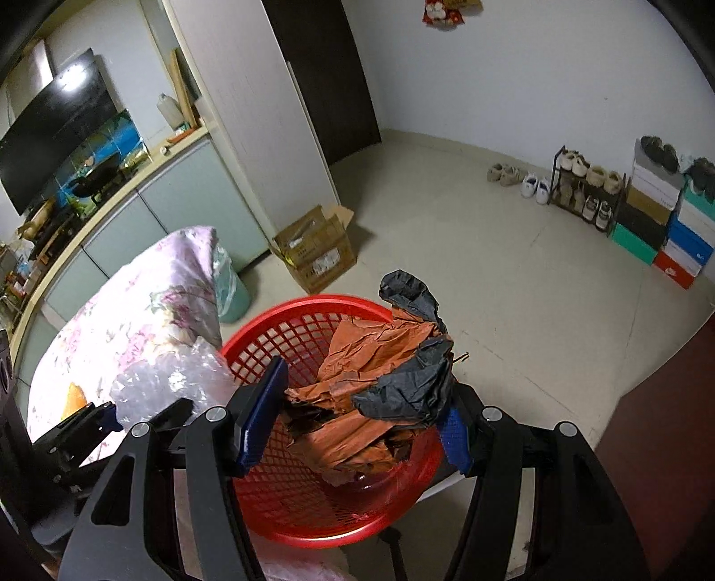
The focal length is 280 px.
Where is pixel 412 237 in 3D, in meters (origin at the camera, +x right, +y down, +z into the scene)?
(0.268, -0.265, 1.253)

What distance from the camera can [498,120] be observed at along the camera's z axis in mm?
1278

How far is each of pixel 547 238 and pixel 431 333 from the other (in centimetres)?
128.9

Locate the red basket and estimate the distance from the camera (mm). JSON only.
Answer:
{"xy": [286, 487], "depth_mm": 212}

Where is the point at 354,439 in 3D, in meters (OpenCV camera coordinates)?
(0.000, 0.052, 0.088)

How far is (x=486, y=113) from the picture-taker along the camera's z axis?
4.275 ft

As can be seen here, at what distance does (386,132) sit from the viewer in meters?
2.075

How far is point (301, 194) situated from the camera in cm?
106.1

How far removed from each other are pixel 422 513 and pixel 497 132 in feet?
6.352

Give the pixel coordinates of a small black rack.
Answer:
(581, 188)

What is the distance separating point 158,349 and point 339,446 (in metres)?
0.253

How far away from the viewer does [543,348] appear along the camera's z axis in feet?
2.499

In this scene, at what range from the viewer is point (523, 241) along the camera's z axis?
41.86 inches

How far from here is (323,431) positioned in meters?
0.090

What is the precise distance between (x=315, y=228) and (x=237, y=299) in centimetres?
47.2

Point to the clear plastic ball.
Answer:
(178, 375)

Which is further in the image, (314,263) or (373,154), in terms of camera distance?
(373,154)

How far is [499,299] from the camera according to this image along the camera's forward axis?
92.9 cm

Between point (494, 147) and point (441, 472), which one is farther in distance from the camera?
point (494, 147)

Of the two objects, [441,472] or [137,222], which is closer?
[441,472]
